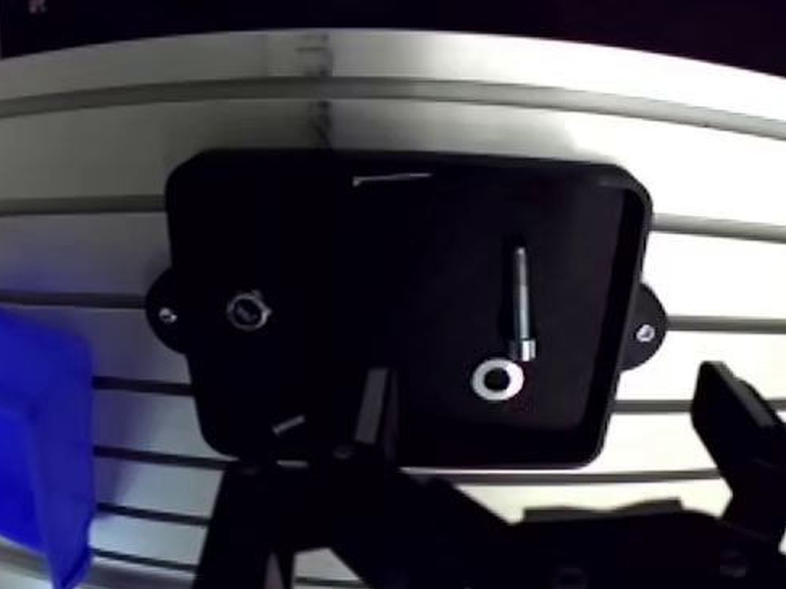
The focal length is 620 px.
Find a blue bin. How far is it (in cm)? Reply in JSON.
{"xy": [4, 367], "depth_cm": 24.0}
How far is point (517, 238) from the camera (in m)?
0.259
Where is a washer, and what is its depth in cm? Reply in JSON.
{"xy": [493, 365], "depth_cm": 28.5}
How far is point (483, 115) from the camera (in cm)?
24.0
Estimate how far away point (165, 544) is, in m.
0.356
